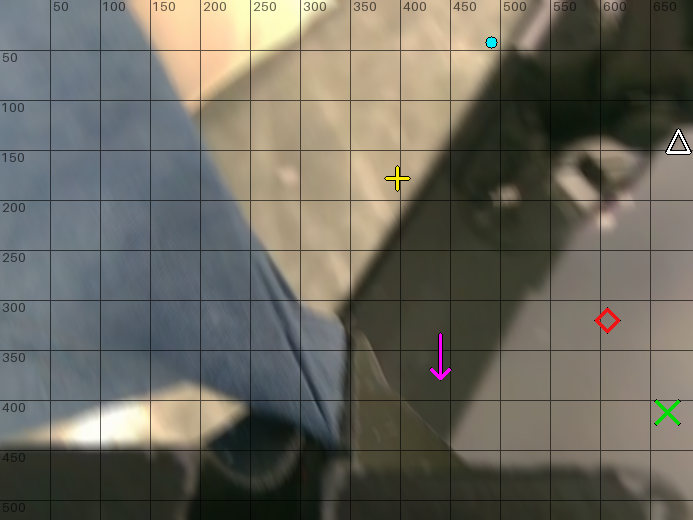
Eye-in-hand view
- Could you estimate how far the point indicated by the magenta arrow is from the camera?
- Roughly 41 centimeters from the viewpoint.
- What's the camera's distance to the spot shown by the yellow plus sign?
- It's roughly 40 centimeters from the lens.
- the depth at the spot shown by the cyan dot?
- About 43 centimeters.
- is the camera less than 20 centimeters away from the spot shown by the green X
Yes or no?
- no
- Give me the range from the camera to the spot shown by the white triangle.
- I'd say 53 centimeters.
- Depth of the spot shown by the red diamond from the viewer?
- Somewhere near 49 centimeters.
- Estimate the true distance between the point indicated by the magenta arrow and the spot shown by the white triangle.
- roughly 32 centimeters
